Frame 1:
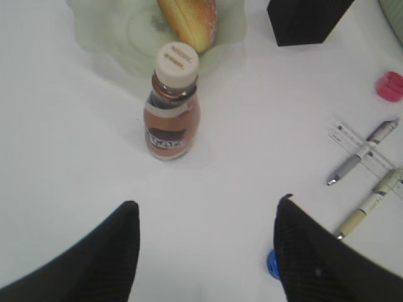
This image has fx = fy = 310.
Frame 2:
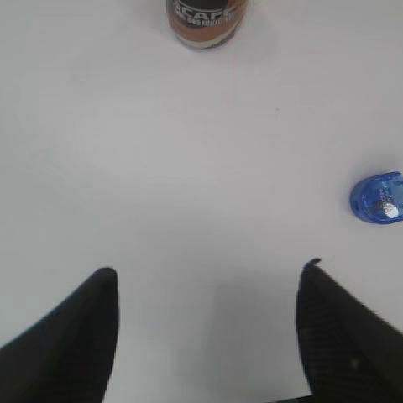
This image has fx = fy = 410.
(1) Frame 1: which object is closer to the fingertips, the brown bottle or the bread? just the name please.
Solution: The brown bottle
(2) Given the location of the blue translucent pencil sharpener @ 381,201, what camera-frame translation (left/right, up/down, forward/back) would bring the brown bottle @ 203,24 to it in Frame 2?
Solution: Right by 128 mm, down by 116 mm, forward by 30 mm
